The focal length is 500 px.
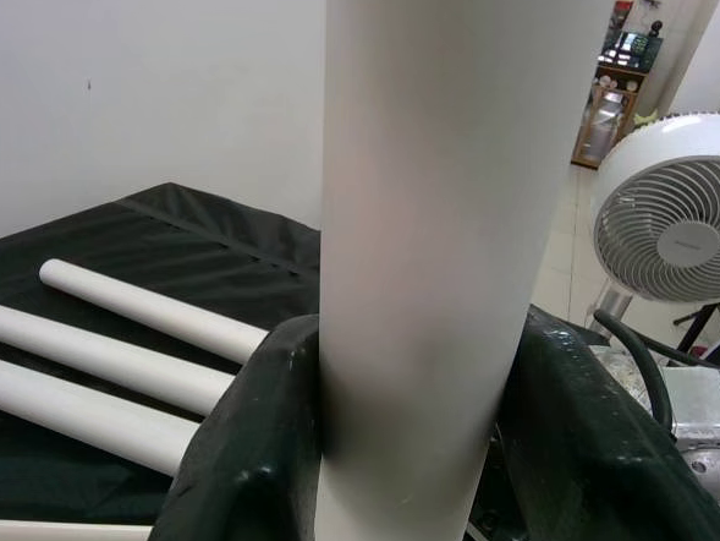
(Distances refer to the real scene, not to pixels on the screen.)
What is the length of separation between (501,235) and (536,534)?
0.042 meters

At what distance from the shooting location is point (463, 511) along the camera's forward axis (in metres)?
0.090

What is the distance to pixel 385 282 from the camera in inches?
2.52

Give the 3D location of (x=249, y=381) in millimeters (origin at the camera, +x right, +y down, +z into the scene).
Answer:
(-15, 15, 68)

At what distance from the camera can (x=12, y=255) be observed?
1.675 ft

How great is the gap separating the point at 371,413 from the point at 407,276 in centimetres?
2.3

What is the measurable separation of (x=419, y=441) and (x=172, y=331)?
0.366 meters

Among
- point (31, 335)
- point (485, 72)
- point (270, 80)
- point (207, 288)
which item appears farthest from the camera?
point (270, 80)

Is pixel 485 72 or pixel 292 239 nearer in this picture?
pixel 485 72

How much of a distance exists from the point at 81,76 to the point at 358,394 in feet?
2.174

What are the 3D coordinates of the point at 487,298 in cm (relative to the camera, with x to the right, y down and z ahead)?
(1.7, 0.4, 6.5)

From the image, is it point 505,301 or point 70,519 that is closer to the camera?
point 505,301

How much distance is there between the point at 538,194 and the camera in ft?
0.202

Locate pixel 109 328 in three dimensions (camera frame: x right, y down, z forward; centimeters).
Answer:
(-21.4, 5.0, 42.4)

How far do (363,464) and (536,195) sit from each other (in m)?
0.049

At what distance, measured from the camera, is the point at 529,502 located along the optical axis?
7.1cm

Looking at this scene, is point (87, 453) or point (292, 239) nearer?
point (87, 453)

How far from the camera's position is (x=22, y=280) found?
473 millimetres

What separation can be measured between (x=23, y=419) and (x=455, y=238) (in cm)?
36.4

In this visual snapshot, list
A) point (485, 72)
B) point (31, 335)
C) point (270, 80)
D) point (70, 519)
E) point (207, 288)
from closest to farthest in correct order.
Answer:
point (485, 72) < point (70, 519) < point (31, 335) < point (207, 288) < point (270, 80)

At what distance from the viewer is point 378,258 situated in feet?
0.208

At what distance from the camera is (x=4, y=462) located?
0.305 metres

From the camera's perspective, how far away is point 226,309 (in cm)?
48.3
